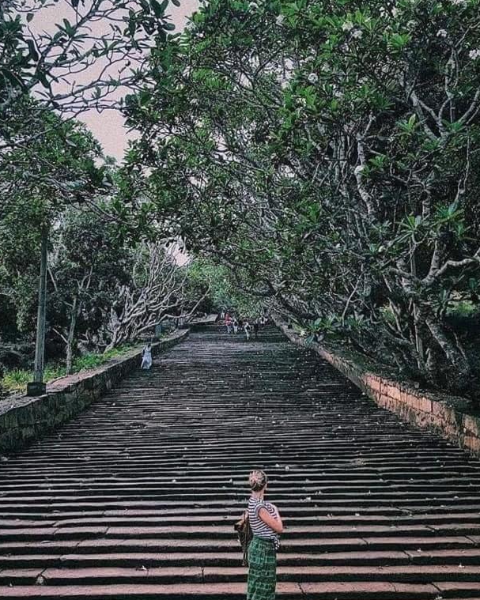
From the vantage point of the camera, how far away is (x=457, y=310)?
18136 millimetres

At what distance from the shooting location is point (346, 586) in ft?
14.4

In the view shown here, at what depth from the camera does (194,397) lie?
12.5 meters

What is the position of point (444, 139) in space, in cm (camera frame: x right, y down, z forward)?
(257, -202, 748)

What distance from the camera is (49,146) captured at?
823cm

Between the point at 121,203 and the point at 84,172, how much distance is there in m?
1.71

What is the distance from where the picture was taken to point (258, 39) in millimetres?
10321

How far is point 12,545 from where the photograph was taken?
4.98 meters

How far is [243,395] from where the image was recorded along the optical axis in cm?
1263

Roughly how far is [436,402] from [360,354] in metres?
7.71

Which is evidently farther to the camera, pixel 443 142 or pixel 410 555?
pixel 443 142

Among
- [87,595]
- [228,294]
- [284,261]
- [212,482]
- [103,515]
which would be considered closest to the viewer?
[87,595]

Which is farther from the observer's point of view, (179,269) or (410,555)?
(179,269)

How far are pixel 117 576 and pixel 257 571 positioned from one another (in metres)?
1.45

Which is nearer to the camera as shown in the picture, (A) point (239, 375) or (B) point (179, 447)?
(B) point (179, 447)

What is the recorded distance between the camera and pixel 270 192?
11989mm

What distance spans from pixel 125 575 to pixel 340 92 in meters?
7.43

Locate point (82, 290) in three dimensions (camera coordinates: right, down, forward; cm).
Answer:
(-508, -31, 1899)

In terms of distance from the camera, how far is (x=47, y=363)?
853 inches

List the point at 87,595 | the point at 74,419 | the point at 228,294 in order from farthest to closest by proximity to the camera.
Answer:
the point at 228,294 > the point at 74,419 > the point at 87,595

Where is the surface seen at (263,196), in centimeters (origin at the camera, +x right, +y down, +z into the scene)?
(51, -224, 1276)

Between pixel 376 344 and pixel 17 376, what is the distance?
997 centimetres

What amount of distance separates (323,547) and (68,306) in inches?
650
